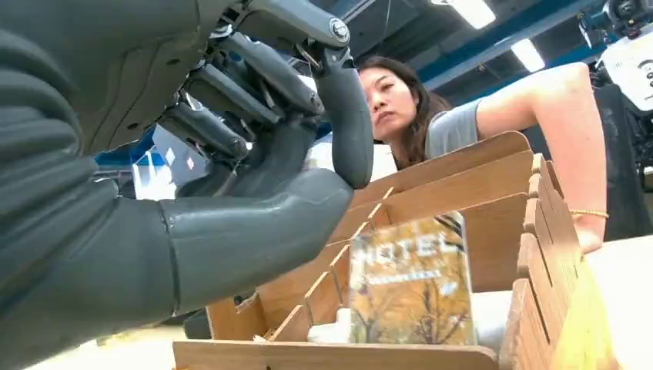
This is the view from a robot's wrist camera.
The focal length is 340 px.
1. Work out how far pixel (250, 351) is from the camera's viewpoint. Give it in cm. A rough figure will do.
Estimated at 15 centimeters.
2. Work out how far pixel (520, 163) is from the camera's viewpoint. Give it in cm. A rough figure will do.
Estimated at 20 centimeters.
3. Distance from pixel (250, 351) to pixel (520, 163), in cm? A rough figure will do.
18 centimeters
